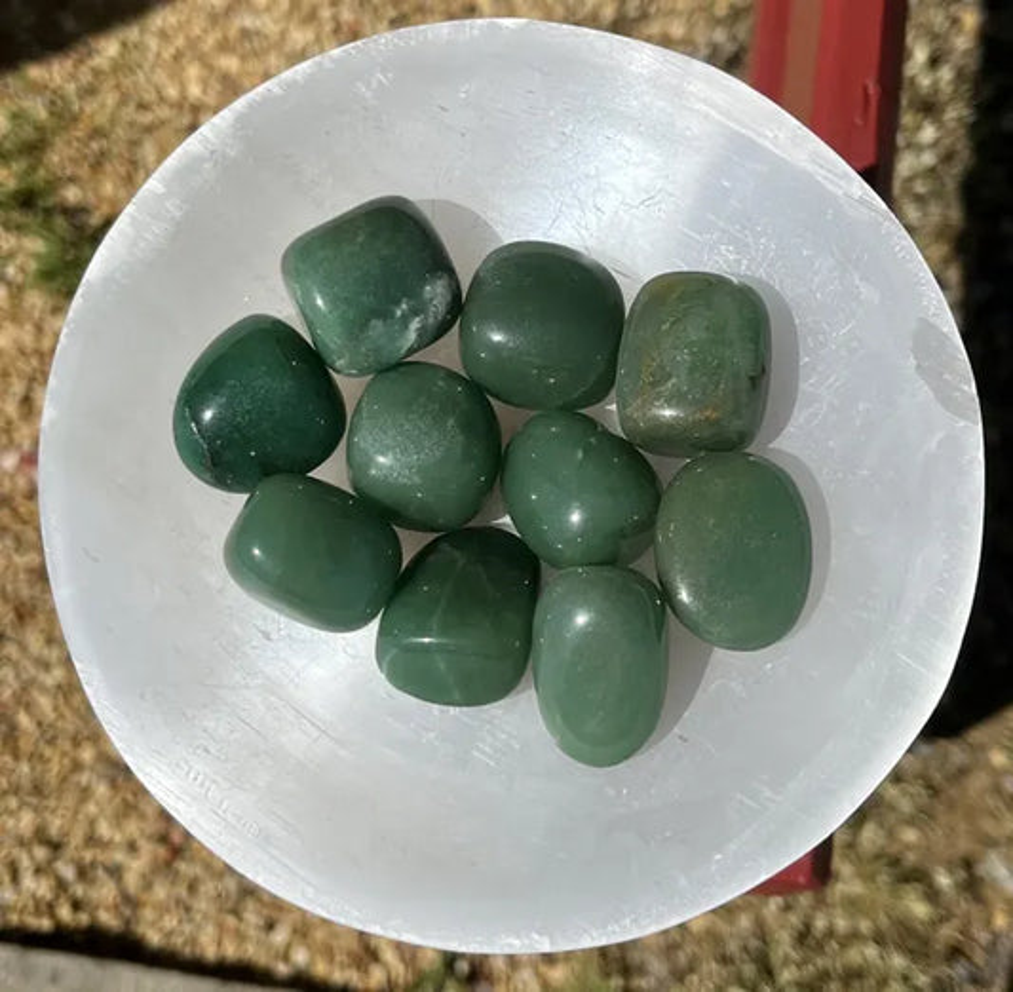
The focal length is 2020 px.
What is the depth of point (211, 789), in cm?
30.0
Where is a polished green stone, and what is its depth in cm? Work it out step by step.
Location: (601, 662)
Edges: (599, 565), (601, 764)
Span in pixels = sqrt((601 - 599)^2 + (764 - 565)^2) = 199 px
True span: about 2.8 cm
Distance from the camera = focal length * true span / span in pixels = 2020 * 2.8 / 199 = 28.4 cm
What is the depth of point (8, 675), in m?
0.393
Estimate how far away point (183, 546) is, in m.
0.306
